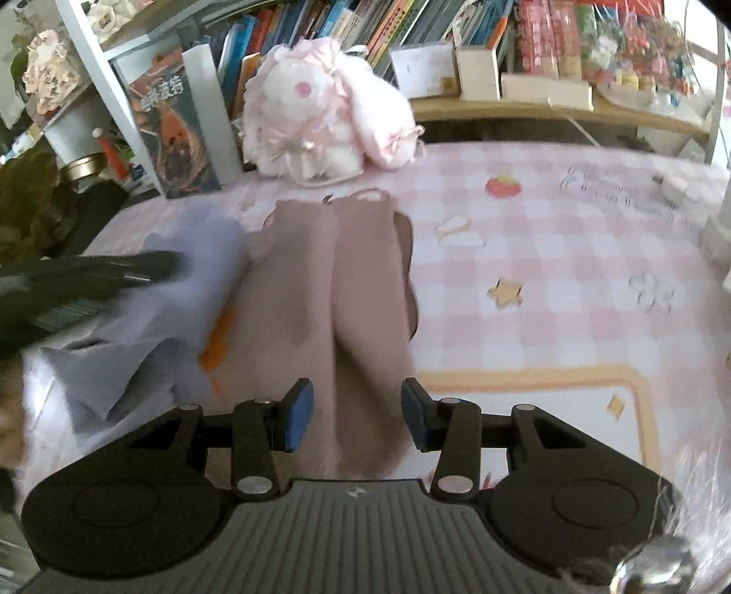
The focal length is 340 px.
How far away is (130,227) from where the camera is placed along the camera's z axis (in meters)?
0.516

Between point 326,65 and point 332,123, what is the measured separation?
0.223 ft

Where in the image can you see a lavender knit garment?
[150, 366]

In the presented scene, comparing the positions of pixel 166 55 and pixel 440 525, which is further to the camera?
pixel 166 55

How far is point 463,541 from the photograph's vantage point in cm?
4.1

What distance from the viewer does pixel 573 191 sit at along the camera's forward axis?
27.3 centimetres

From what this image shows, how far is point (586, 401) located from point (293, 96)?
1.243ft

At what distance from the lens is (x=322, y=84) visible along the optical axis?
302mm

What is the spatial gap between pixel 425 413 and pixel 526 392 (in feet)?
0.383

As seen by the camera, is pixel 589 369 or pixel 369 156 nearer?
pixel 589 369

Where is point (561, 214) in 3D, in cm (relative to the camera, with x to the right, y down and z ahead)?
(18.6, -8.0, 25.8)

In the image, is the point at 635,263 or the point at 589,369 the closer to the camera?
the point at 589,369

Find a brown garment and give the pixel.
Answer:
(339, 284)

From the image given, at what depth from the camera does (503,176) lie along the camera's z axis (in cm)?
31.2

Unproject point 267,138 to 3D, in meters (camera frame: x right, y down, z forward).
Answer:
(-0.106, -0.205, 0.378)

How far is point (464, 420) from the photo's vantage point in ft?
0.268

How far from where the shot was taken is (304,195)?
1.255 ft

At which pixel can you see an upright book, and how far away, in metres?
(172, 133), 0.419 metres

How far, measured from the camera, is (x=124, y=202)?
63.7 cm

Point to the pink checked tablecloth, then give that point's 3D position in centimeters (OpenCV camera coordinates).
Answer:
(548, 257), at (15.2, -3.7, 23.4)

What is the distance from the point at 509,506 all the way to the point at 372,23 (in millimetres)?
518
